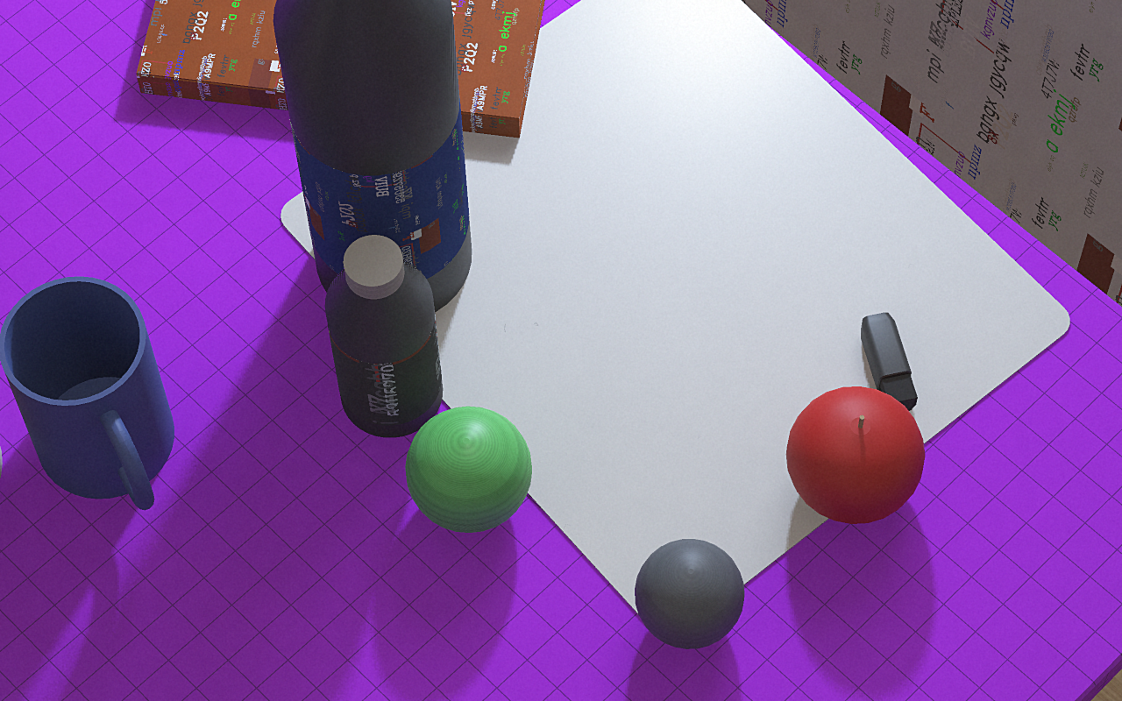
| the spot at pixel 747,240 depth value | 5.2 ft |
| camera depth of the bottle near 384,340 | 4.7 ft |
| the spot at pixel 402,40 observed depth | 4.4 ft |
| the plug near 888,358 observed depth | 5.0 ft |
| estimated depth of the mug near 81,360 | 5.0 ft |
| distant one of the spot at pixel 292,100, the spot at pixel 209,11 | the spot at pixel 209,11 |
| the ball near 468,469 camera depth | 4.8 ft |
